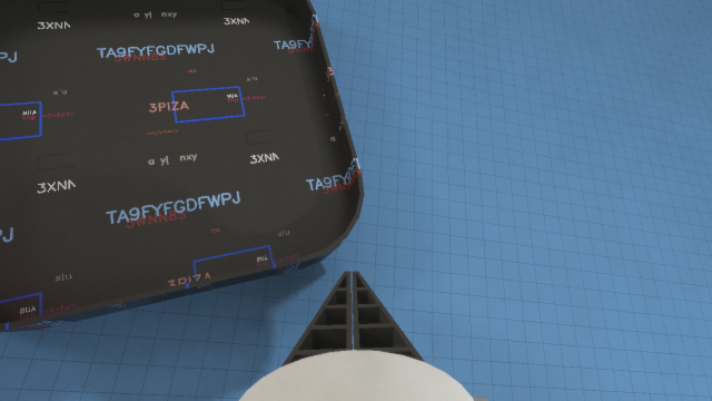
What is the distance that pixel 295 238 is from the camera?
20.3 cm

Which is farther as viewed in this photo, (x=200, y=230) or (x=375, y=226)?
(x=375, y=226)

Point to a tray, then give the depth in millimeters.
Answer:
(164, 152), 203 millimeters

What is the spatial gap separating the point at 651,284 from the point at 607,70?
197mm

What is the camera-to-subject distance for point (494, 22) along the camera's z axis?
31.0cm

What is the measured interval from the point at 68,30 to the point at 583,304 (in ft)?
1.242

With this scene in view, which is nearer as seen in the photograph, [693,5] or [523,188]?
[523,188]

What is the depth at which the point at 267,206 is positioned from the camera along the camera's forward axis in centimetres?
20.6

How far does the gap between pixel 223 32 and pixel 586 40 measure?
12.96 inches

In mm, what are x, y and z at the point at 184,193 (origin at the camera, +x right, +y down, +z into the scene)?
(-99, -4, 198)

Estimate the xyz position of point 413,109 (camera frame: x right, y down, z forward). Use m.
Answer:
(0.043, -0.068, 0.257)

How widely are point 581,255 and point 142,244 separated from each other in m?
0.283

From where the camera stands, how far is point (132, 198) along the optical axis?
0.626 feet

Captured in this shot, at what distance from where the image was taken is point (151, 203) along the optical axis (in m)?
0.192

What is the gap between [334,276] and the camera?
20.3cm

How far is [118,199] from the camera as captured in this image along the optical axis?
189 millimetres

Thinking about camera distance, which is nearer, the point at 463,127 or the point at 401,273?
the point at 401,273

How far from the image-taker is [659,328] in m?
0.240
